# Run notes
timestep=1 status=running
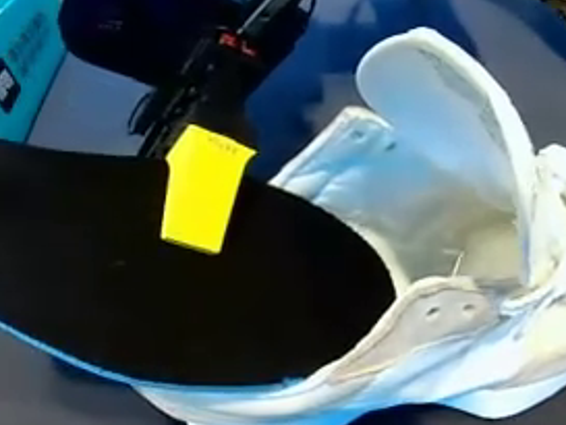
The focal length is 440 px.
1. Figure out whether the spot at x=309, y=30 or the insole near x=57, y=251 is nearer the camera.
insole near x=57, y=251
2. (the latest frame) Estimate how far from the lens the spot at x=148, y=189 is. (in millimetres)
147
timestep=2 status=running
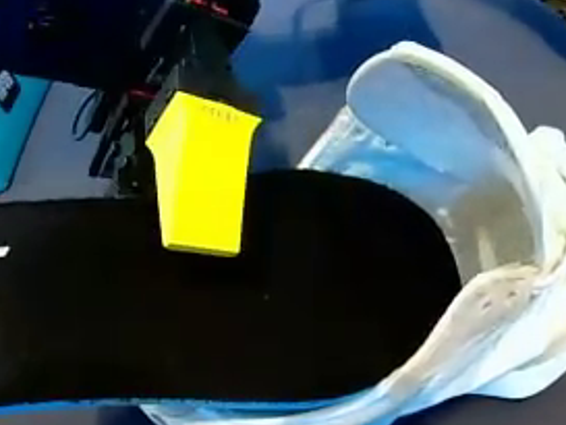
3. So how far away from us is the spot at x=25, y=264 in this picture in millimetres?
88
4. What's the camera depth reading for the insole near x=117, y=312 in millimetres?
95
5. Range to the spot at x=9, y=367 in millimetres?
75
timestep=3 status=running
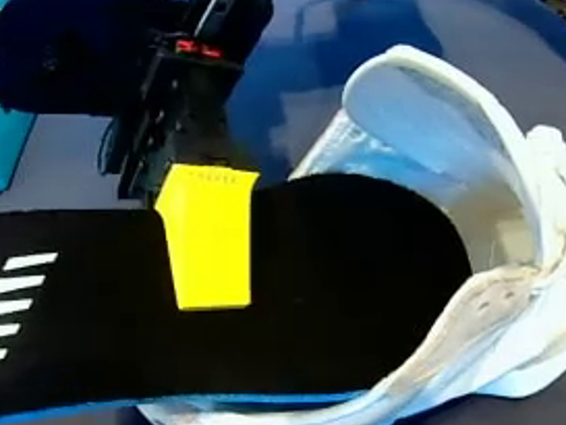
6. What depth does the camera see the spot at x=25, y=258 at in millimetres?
99
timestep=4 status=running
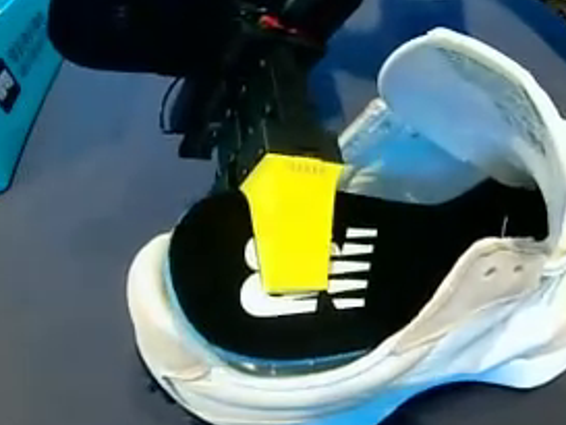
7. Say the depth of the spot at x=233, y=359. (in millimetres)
128
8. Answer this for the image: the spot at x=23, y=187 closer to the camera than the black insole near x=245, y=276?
No.
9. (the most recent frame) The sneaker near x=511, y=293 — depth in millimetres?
130
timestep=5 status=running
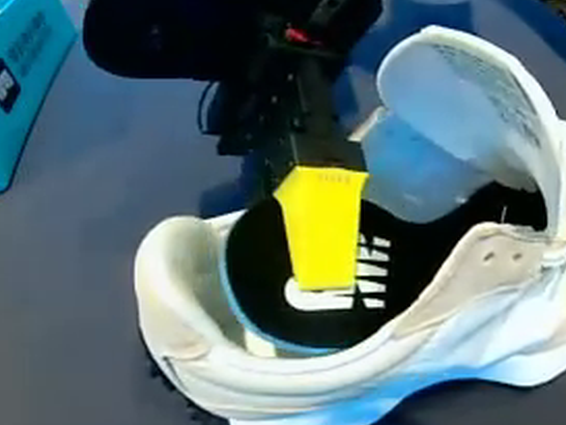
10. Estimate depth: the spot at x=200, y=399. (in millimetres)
149
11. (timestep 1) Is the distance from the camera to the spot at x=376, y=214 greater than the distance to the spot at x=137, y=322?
Yes.
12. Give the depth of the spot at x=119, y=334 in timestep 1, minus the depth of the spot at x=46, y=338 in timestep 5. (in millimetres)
-154
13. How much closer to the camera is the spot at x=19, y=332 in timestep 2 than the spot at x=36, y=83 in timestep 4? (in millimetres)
403
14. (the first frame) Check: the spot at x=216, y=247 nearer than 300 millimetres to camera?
Yes.
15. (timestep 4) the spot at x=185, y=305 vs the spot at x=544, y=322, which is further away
spot at x=544, y=322
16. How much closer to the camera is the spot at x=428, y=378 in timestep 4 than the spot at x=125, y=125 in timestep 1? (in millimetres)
258
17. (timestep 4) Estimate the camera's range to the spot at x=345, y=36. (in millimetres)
434
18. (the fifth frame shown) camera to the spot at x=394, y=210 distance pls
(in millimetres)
198
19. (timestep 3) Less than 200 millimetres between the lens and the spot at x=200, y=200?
Yes.
